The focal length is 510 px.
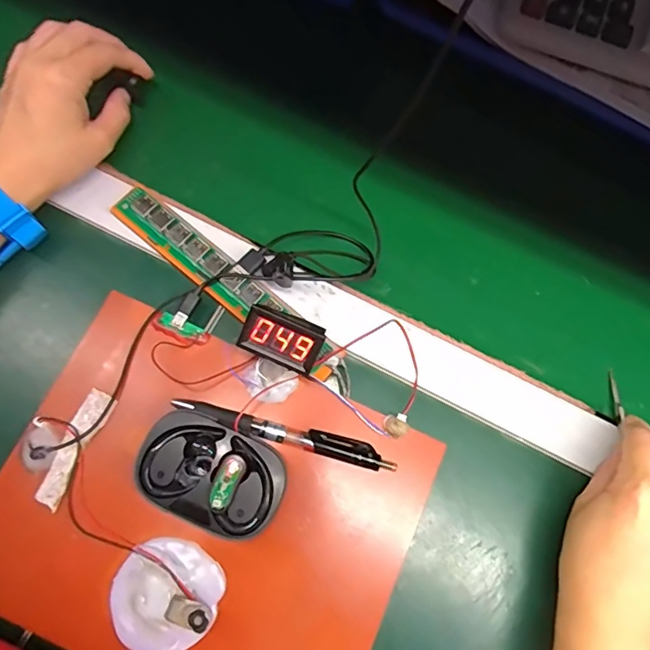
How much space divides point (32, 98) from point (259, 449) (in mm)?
276

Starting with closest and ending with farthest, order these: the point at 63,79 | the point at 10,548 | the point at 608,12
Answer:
the point at 10,548 < the point at 63,79 < the point at 608,12

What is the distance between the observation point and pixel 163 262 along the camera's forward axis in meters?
0.395

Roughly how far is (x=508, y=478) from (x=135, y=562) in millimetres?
245

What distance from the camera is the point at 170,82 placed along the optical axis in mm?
404

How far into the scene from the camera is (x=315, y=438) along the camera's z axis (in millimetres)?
328

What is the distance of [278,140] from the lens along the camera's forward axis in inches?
16.18

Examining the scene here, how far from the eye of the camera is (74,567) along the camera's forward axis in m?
0.303

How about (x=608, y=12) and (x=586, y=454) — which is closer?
(x=586, y=454)

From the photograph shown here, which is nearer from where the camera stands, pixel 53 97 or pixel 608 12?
pixel 53 97

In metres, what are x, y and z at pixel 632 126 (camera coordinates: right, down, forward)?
(0.244, -0.157, 0.403)

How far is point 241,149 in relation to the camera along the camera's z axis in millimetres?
404

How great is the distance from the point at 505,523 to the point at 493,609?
0.054 metres

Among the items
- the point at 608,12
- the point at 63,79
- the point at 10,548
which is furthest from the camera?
the point at 608,12

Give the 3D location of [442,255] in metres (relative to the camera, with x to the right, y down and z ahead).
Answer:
(0.090, -0.052, 0.385)

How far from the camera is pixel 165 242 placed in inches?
14.23

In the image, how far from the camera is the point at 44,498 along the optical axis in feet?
1.017

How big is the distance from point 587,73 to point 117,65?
363 millimetres

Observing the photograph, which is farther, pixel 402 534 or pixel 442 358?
pixel 442 358

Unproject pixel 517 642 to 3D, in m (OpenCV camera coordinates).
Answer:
(0.121, 0.200, 0.319)

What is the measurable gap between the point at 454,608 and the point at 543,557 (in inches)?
2.68

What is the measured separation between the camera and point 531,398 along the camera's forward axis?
36.9 cm

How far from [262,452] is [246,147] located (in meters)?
0.242
